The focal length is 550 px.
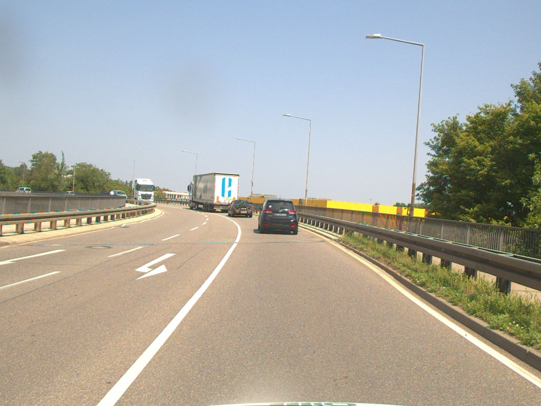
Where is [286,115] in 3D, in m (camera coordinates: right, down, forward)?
(1.47, -7.47, 48.86)

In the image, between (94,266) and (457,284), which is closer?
(457,284)

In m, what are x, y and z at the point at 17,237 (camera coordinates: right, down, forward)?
(-8.27, 1.05, 18.04)

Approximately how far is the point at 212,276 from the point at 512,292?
18.7 feet

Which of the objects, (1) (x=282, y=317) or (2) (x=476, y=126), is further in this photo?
(2) (x=476, y=126)

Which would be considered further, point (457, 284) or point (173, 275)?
point (173, 275)

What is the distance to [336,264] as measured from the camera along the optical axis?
13.7 m

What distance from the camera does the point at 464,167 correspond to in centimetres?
2450

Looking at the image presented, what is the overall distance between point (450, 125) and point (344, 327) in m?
19.3

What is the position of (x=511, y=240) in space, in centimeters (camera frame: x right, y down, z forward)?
(630, 93, 1414)

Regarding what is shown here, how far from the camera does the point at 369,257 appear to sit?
1488 cm

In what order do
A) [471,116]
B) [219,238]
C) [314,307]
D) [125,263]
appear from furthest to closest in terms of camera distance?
1. [471,116]
2. [219,238]
3. [125,263]
4. [314,307]

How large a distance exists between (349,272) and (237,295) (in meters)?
3.82

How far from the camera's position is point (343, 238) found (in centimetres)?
2058

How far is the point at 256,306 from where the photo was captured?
8084 millimetres

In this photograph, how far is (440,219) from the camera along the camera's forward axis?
22.6 meters

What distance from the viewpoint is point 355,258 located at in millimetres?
15101

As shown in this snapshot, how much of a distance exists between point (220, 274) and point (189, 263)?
225 centimetres

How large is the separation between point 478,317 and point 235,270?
243 inches

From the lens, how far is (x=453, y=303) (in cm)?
780

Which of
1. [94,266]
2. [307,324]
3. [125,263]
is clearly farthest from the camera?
[125,263]

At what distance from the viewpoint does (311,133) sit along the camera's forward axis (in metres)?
49.5

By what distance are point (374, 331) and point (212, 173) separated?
170ft
